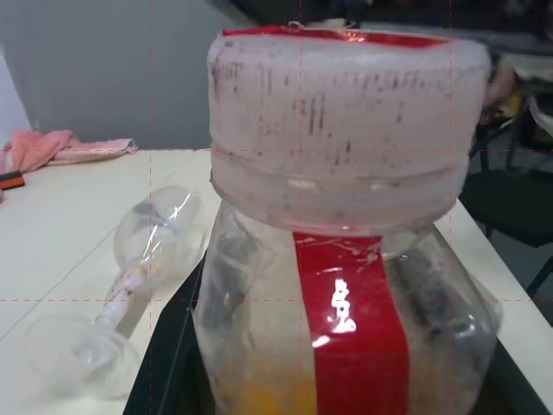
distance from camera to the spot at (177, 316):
0.066 metres
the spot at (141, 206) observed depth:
0.322 metres
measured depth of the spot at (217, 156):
0.062 metres
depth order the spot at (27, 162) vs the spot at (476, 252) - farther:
the spot at (27, 162)
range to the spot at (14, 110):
0.766 metres
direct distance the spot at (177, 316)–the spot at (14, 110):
0.932 metres
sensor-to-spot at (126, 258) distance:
0.292 metres
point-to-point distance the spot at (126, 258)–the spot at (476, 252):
0.321 metres
